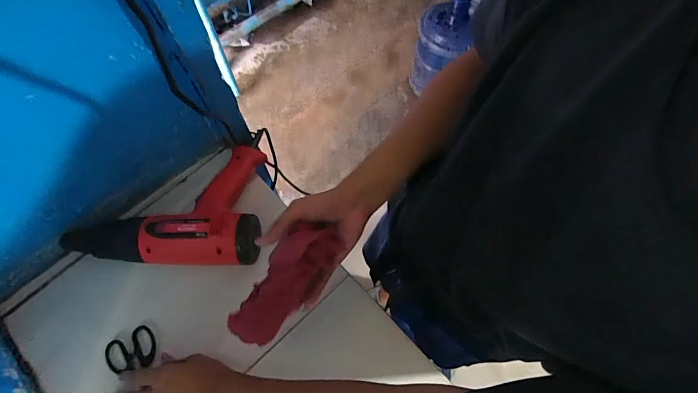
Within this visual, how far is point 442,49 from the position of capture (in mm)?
1350

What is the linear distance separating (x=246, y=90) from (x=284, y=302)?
4.970 ft

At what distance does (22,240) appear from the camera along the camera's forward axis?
489 millimetres

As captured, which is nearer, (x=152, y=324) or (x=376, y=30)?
(x=152, y=324)

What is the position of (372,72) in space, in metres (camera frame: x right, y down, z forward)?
(0.110, -0.581, 1.750)

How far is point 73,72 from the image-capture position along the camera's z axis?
37.8 centimetres

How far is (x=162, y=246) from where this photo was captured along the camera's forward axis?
1.619 feet

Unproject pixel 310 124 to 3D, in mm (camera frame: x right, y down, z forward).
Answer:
(-172, -324, 1675)

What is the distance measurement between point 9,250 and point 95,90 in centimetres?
26.0

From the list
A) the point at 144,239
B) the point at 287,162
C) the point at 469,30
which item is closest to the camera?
the point at 144,239

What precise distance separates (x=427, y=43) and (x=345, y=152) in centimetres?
53.4

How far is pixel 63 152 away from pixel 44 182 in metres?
0.047

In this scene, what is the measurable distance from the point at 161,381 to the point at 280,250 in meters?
0.226

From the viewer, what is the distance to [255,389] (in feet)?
1.303

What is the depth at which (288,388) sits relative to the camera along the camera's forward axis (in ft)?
1.290

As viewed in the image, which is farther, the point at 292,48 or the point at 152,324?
the point at 292,48

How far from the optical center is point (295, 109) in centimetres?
168.9

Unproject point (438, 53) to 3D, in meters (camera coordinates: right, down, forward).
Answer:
(0.325, -0.518, 1.356)

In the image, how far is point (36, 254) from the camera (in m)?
0.517

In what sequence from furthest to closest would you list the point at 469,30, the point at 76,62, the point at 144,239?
1. the point at 469,30
2. the point at 144,239
3. the point at 76,62

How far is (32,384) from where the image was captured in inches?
18.96

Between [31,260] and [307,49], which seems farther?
[307,49]

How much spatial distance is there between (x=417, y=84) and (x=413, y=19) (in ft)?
1.554
